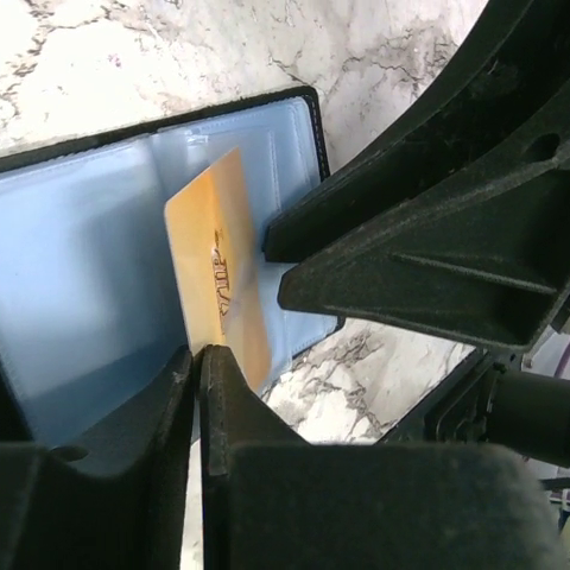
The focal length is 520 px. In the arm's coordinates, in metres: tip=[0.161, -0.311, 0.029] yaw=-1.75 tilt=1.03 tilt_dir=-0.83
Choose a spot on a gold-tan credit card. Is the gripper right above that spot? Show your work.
Gold-tan credit card: pixel (221, 267)
Going straight down, the gripper lands at: (151, 343)
Error right in the image ≈ 0.012 m
Error up in the image ≈ 0.025 m
Image right, in the arm's axes = (cos(yaw), sin(yaw)) = (cos(-1.75), sin(-1.75)) = (-0.178, -0.984)
Image up, in the arm's axes = (-sin(yaw), cos(yaw)) = (0.984, -0.178)
Move = error right · image right + error up · image up = 0.012 · (-0.178, -0.984) + 0.025 · (0.984, -0.178) = (0.022, -0.016) m
New position = tip + move = (0.161, -0.311) + (0.022, -0.016) = (0.183, -0.327) m
Distance to move = √(0.022² + (-0.016)²) = 0.027 m
Lined up (within 0.02 m)? 0.027 ≥ 0.02, so no
